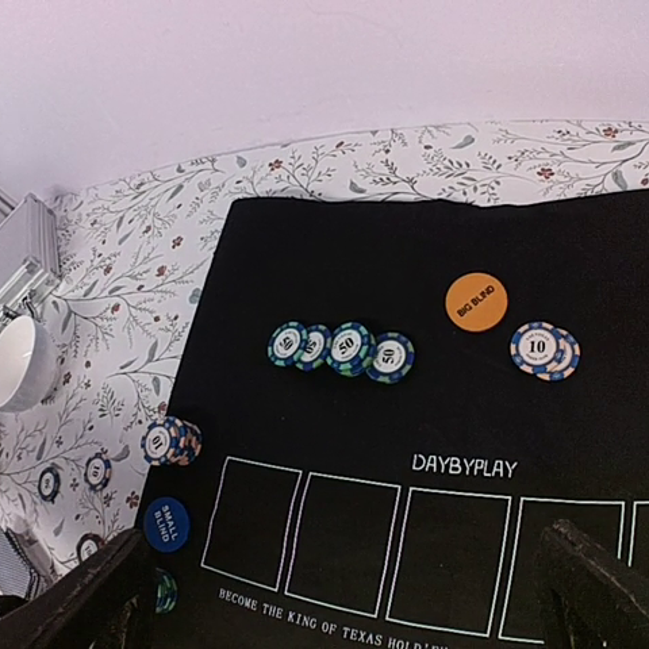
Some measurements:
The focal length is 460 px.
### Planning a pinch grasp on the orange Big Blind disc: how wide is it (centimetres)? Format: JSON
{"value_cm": 4.7}

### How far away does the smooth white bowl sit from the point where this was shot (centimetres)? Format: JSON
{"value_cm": 42.0}

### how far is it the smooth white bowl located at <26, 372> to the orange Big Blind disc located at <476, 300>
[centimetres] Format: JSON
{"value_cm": 45.7}

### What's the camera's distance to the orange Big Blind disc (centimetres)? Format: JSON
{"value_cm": 34.4}

